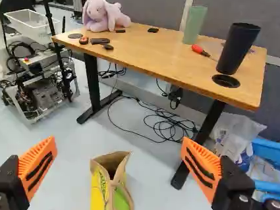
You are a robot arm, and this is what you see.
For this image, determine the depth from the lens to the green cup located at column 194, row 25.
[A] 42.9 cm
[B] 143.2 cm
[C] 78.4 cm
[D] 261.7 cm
C
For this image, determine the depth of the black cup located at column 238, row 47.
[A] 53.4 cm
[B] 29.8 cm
A
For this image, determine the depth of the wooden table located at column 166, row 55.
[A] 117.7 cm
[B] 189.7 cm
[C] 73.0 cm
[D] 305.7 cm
C
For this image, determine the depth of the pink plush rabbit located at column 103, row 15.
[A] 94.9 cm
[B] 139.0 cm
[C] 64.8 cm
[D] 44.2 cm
A
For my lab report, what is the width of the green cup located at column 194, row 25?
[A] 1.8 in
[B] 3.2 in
B
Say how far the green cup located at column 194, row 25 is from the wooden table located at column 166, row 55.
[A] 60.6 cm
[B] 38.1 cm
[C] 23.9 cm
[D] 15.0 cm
C
